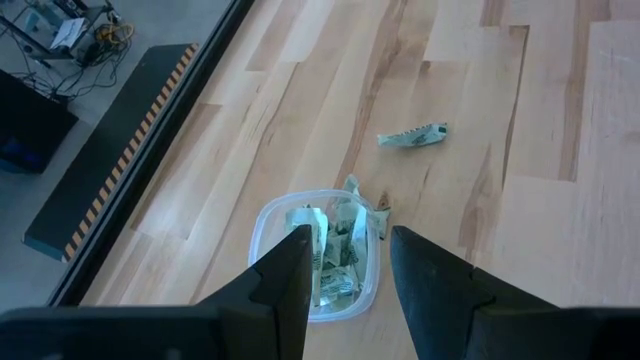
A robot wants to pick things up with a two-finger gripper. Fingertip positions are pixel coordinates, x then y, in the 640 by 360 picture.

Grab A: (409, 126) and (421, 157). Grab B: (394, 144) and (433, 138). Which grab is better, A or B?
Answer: A

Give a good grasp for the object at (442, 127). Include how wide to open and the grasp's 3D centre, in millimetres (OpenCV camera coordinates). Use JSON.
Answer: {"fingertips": [[410, 126], [417, 157]], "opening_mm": 32, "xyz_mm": [77, -35, 275]}

